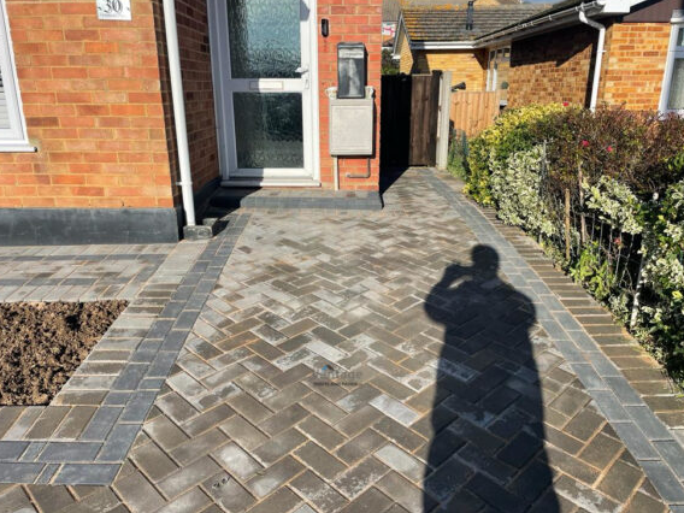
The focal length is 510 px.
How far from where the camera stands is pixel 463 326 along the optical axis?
12.9 feet

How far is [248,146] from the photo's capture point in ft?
25.1

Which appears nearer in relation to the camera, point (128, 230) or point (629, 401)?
point (629, 401)

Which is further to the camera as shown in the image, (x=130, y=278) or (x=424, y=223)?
(x=424, y=223)

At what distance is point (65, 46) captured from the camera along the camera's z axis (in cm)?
511

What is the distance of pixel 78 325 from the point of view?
12.9 ft

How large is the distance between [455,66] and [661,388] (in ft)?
46.1

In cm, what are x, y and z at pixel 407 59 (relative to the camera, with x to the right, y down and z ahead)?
(247, -743, 1940)

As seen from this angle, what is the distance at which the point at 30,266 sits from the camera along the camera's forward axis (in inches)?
198

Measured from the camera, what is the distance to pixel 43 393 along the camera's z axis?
3.11m

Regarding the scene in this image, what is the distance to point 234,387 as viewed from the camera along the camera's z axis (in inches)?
125

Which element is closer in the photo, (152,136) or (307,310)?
(307,310)

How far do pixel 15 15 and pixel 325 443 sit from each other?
515cm

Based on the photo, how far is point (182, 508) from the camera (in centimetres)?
230

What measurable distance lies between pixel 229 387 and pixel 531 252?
3675 mm

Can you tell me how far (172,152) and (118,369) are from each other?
2978mm

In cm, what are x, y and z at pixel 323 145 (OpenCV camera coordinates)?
(-27, -161, 742)

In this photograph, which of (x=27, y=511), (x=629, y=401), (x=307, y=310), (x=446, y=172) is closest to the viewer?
(x=27, y=511)

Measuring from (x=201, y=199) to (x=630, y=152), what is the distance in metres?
4.89

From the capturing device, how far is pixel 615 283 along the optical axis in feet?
13.8

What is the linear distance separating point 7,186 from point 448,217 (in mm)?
5252

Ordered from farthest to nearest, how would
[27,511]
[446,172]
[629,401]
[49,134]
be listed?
[446,172] → [49,134] → [629,401] → [27,511]

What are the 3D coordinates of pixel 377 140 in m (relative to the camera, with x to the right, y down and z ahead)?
(0.51, -1.67, 7.40)
